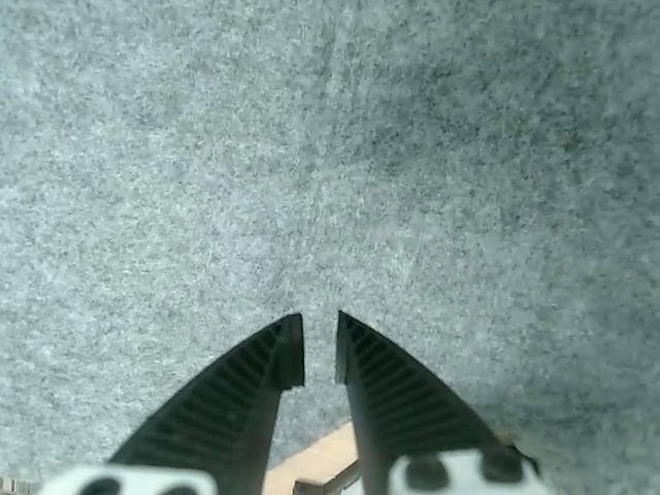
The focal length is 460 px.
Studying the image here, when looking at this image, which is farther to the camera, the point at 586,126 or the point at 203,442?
the point at 586,126

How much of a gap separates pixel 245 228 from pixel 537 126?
12.2 centimetres

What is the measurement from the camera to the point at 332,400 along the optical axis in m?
0.222

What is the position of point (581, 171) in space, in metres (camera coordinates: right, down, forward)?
(0.101, -0.031, 0.187)

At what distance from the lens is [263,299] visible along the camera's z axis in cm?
20.6

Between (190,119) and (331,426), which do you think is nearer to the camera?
(190,119)

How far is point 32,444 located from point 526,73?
283mm

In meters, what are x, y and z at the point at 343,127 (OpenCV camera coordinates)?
(0.006, -0.047, 0.181)

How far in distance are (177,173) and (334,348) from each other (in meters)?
0.102

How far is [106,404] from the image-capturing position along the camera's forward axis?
0.745 ft

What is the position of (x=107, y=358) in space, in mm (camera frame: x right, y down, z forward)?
(-103, 51, 218)

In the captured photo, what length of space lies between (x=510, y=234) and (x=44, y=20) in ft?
0.644

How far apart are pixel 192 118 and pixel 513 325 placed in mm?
161

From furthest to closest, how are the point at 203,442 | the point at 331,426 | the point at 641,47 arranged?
the point at 331,426
the point at 641,47
the point at 203,442

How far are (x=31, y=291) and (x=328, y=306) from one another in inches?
5.16

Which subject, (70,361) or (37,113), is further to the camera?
(70,361)

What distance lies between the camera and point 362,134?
7.13 inches

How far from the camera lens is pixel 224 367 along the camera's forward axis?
10.8cm

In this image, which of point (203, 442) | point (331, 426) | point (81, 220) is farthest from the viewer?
point (331, 426)

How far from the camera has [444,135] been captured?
7.11 inches

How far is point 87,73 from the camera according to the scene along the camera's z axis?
0.175 m

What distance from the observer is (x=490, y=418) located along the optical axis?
221 mm

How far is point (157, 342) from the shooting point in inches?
8.46
